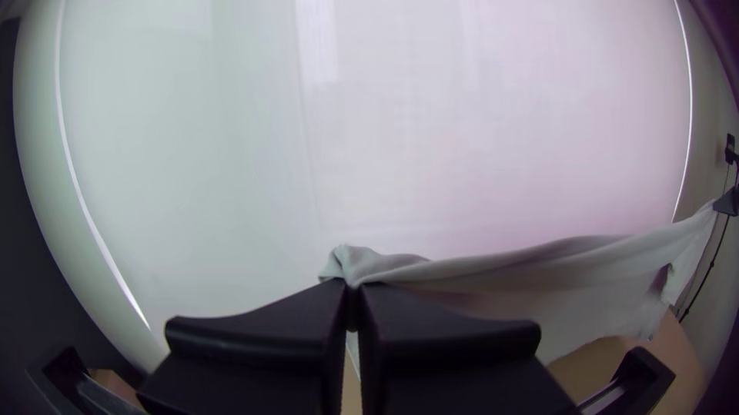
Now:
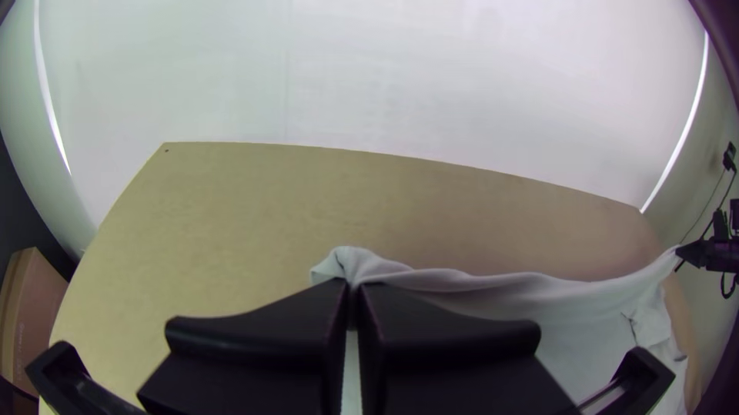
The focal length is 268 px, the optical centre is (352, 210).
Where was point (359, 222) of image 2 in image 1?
hidden
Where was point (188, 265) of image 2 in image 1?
out of view
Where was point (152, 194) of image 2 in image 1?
hidden
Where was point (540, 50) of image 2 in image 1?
[530, 245]
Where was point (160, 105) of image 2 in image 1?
hidden
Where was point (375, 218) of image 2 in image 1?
hidden
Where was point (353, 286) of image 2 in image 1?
on the gripper
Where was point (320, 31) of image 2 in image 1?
hidden
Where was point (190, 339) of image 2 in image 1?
on the gripper
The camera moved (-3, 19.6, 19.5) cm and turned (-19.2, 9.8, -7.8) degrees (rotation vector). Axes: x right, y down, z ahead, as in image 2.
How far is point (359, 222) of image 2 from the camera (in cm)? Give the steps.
In image 1: hidden, so can't triangulate
Depth by eye: about 28.0 cm
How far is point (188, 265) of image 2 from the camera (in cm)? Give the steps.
In image 1: out of view, so can't triangulate
Depth by eye: about 21.3 cm
